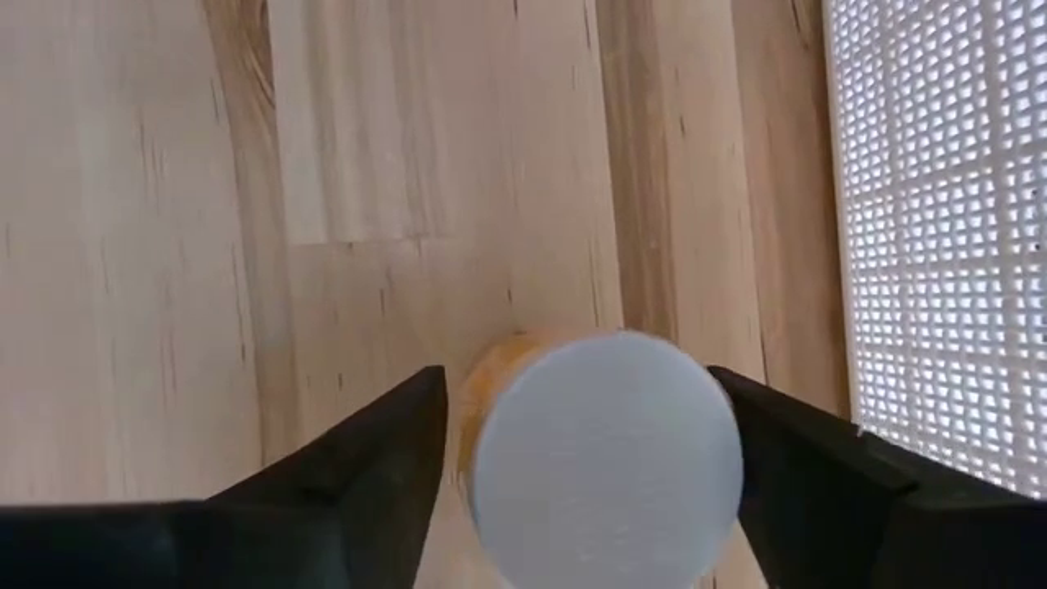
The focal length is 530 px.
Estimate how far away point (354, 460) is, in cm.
6.7
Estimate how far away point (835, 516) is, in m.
0.067
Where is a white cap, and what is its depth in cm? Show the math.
Location: (606, 490)
Edge pixels: (473, 460), (741, 460)
Span in pixels = 741 − 473 = 268 px
Real span ≈ 4.3 cm
Depth = focal length × real span ÷ span in pixels = 530 × 4.3 ÷ 268 = 8.5 cm
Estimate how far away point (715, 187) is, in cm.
15.9
